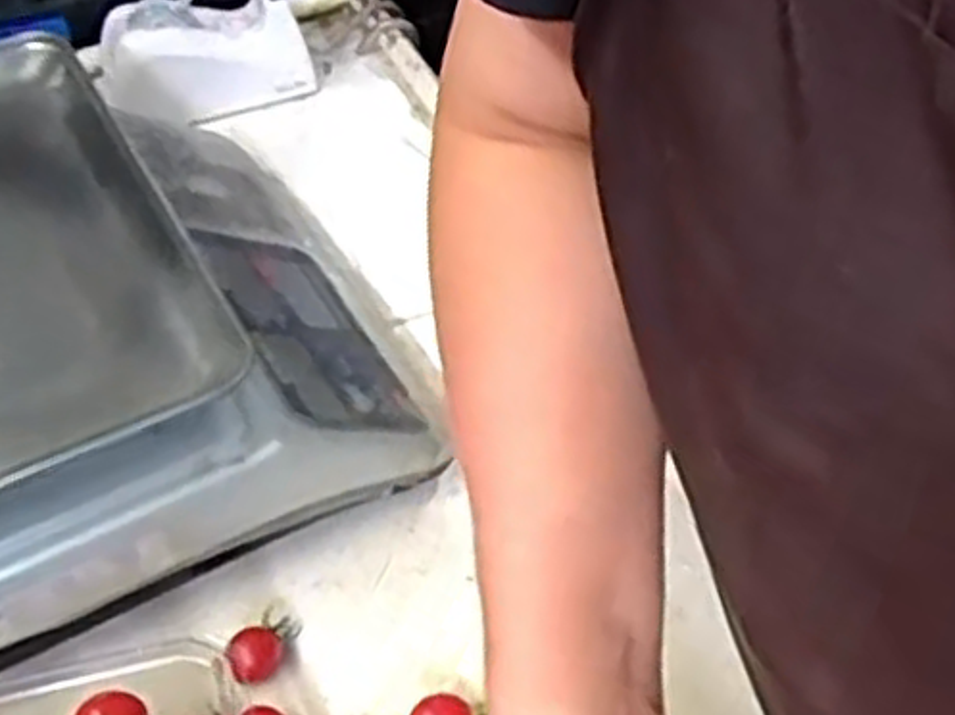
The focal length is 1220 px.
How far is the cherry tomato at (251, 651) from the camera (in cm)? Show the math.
Edges: (224, 654), (287, 654)
Actual size ≈ 3.0 cm
Size in the image = 287 - 224 = 63 px
Distance from the camera = focal length × actual size / size in the image = 1220 × 3.0 / 63 = 58.1 cm
